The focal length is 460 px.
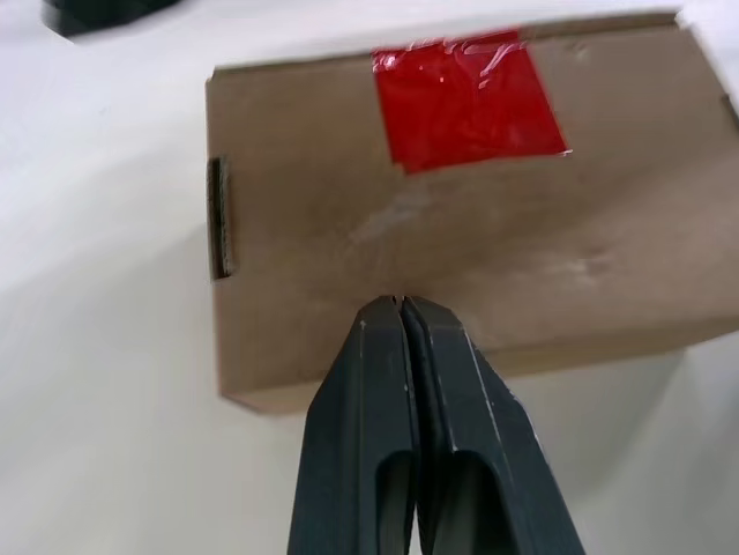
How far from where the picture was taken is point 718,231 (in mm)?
103

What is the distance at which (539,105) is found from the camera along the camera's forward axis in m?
0.12

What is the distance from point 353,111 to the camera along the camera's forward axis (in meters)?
0.12

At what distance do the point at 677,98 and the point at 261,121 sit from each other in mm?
109

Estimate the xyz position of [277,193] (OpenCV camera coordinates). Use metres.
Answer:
(-0.022, -0.021, 0.111)

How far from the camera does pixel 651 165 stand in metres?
0.11

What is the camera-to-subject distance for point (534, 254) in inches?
4.07

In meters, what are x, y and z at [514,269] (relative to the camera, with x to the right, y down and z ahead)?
(0.033, -0.002, 0.102)

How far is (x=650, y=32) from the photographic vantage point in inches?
4.88

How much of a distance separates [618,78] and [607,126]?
0.02 m

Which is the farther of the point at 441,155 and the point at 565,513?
the point at 441,155

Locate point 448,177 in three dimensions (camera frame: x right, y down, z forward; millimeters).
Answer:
(20, -25, 111)

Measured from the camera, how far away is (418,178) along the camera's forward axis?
0.363 ft

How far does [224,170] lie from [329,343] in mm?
53

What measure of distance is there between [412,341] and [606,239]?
2.29 inches

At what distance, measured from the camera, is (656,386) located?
0.476ft

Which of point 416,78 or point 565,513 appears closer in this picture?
point 565,513

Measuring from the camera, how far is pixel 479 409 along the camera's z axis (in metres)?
0.06

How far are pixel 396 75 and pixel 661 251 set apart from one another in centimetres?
7.9

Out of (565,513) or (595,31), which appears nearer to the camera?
(565,513)
